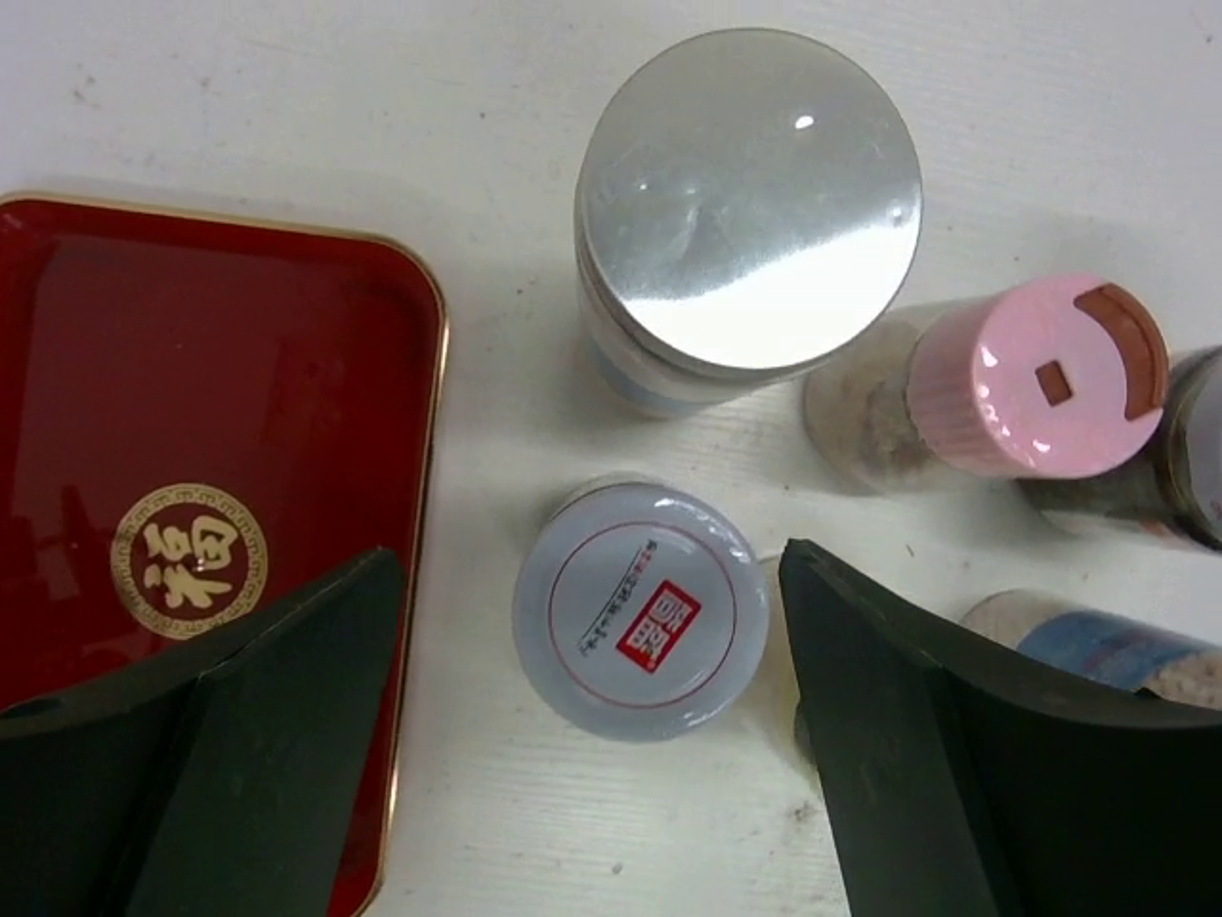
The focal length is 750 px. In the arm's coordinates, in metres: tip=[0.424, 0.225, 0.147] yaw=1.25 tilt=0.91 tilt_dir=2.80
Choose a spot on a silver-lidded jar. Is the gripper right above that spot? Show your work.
Silver-lidded jar: pixel (749, 209)
Spot straight below the gripper: (590, 552)
Gap right in the image ≈ 0.027 m
Gap up in the image ≈ 0.059 m
Image right, in the arm's axes = (cos(yaw), sin(yaw)) = (cos(1.25), sin(1.25)) = (0.315, 0.949)
Image up, in the arm's axes = (-sin(yaw), cos(yaw)) = (-0.949, 0.315)
Move = gap right × image right + gap up × image up = 0.027 × (0.315, 0.949) + 0.059 × (-0.949, 0.315) = (-0.047, 0.044) m
New position = tip + move = (0.424, 0.225) + (-0.047, 0.044) = (0.377, 0.269) m
Length of the move = √((-0.047)² + 0.044²) = 0.064 m
Lined up (within 0.02 m)? 0.064 ≥ 0.02, so no
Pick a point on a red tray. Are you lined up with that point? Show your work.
Red tray: pixel (218, 386)
Spot straight below the gripper: (590, 552)
Gap right in the image ≈ -0.133 m
Gap up in the image ≈ 0.054 m
Image right, in the arm's axes = (cos(yaw), sin(yaw)) = (cos(1.25), sin(1.25)) = (0.315, 0.949)
Image up, in the arm's axes = (-sin(yaw), cos(yaw)) = (-0.949, 0.315)
Move = gap right × image right + gap up × image up = -0.133 × (0.315, 0.949) + 0.054 × (-0.949, 0.315) = (-0.093, -0.109) m
New position = tip + move = (0.424, 0.225) + (-0.093, -0.109) = (0.331, 0.116) m
Length of the move = √((-0.093)² + (-0.109)²) = 0.143 m
Lined up (within 0.02 m)? 0.143 ≥ 0.02, so no
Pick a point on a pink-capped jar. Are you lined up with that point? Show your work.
Pink-capped jar: pixel (1037, 381)
Spot straight below the gripper: (590, 552)
Gap right in the image ≈ 0.100 m
Gap up in the image ≈ 0.038 m
Image right, in the arm's axes = (cos(yaw), sin(yaw)) = (cos(1.25), sin(1.25)) = (0.315, 0.949)
Image up, in the arm's axes = (-sin(yaw), cos(yaw)) = (-0.949, 0.315)
Move = gap right × image right + gap up × image up = 0.100 × (0.315, 0.949) + 0.038 × (-0.949, 0.315) = (-0.005, 0.107) m
New position = tip + move = (0.424, 0.225) + (-0.005, 0.107) = (0.419, 0.332) m
Length of the move = √((-0.005)² + 0.107²) = 0.107 m
Lined up (within 0.02 m)? 0.107 ≥ 0.02, so no
